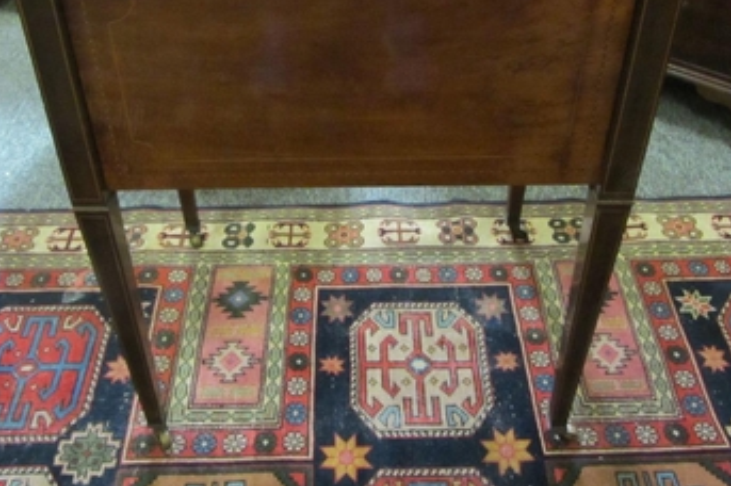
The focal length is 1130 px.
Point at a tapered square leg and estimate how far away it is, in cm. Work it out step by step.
Location: (587, 301)
Edges: (553, 440), (610, 201)
Apparent size = √((610 - 553)² + (440 - 201)²) = 246 px
Physical size ≈ 25.1 cm
Distance = focal length · physical size / apparent size = 1130 · 25.1 / 246 = 115.3 cm
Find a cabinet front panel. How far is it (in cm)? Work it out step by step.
Location: (350, 69)
Edges: (82, 73), (619, 65)
Apparent size = √((619 - 82)² + (73 - 65)²) = 537 px
Physical size ≈ 47.8 cm
Distance = focal length · physical size / apparent size = 1130 · 47.8 / 537 = 100.6 cm
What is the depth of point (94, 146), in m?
1.06
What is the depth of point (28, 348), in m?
1.49
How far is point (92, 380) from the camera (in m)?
1.45
